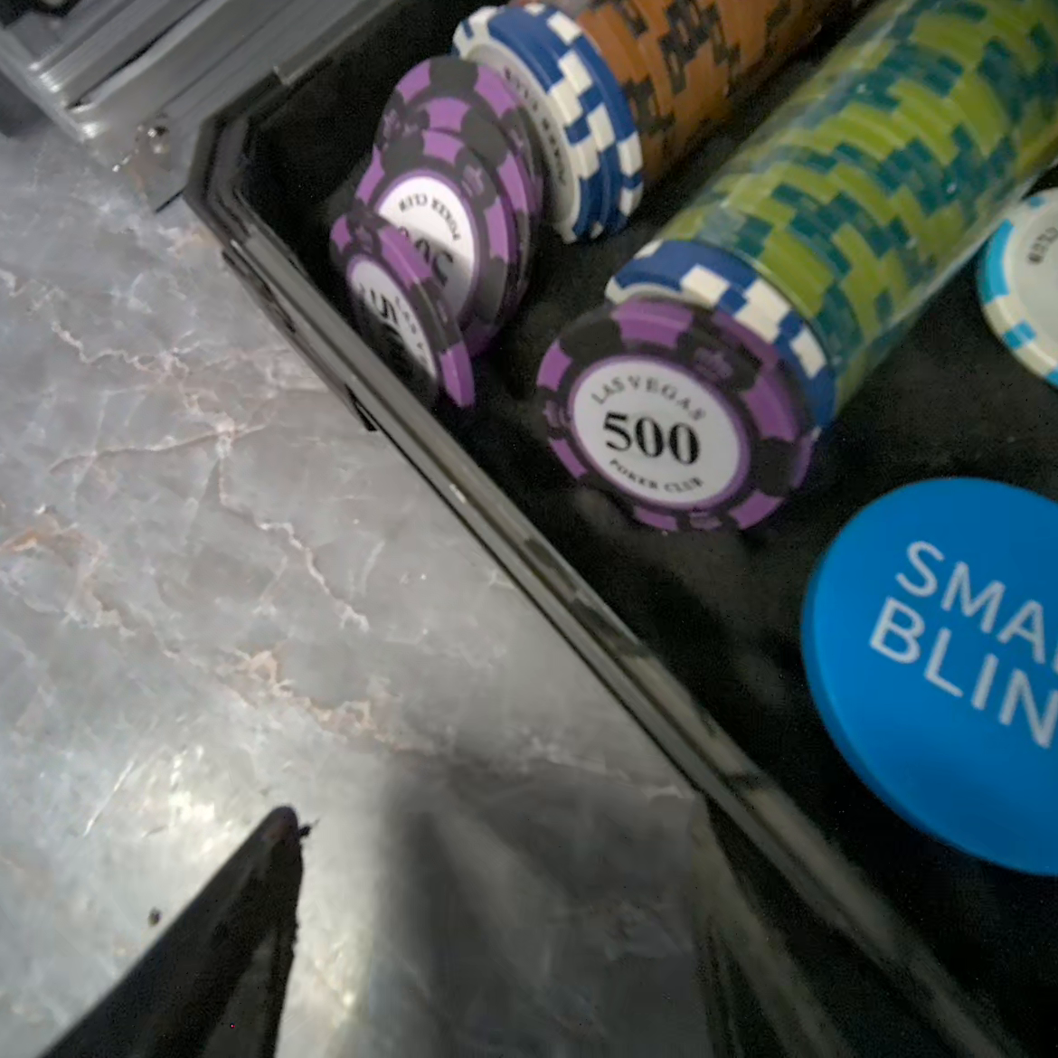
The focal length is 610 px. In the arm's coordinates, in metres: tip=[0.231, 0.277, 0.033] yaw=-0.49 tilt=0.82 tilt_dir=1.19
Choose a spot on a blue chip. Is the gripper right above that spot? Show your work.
Blue chip: at (1004, 675)
Spot straight below the gripper: (505, 832)
Error right in the picture ~ 0.075 m
Error up in the picture ~ 0.024 m
Picture right, in the arm's axes = (cos(yaw), sin(yaw)) = (cos(-0.49), sin(-0.49)) = (0.882, -0.471)
Picture up, in the arm's axes = (-sin(yaw), cos(yaw)) = (0.471, 0.882)
Move = error right * picture right + error up * picture up = 0.075 * (0.882, -0.471) + 0.024 * (0.471, 0.882) = (0.077, -0.014) m
Goal = tip + move = (0.231, 0.277) + (0.077, -0.014) = (0.308, 0.263) m
Distance to move = sqrt(0.077**2 + (-0.014)**2) = 0.078 m
Lined up (within 0.02 m)? 0.078 >= 0.02, so no
